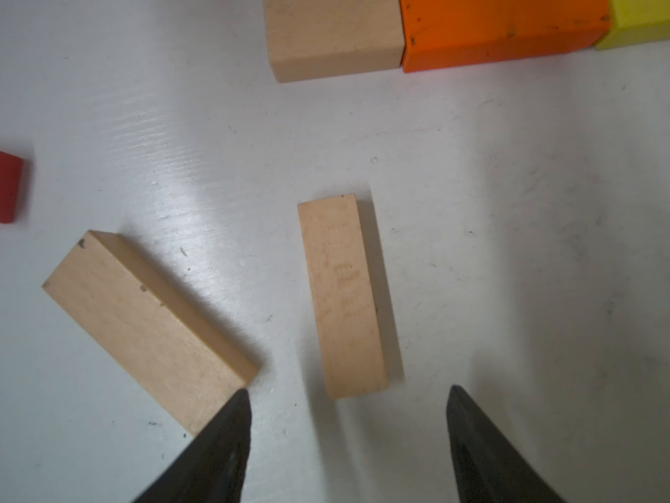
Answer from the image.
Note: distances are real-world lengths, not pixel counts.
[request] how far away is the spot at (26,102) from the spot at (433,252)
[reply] 199 millimetres.
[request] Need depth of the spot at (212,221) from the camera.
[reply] 127 millimetres.
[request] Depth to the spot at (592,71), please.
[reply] 132 millimetres.
